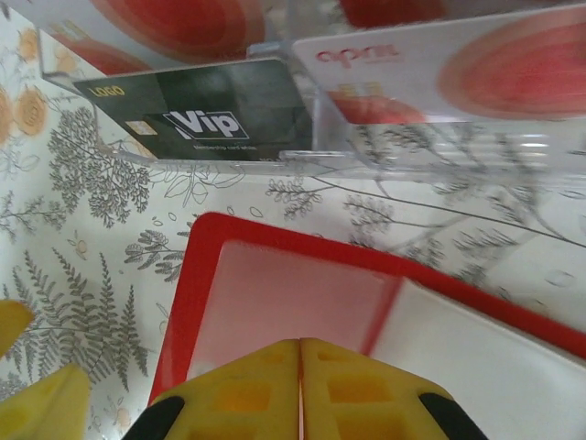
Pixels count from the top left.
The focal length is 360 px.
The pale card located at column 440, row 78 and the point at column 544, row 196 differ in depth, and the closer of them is the pale card located at column 440, row 78.
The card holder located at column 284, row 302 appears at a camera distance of 151 mm.
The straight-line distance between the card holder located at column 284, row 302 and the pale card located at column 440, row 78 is 102 mm.
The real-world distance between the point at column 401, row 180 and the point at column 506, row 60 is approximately 55 mm.
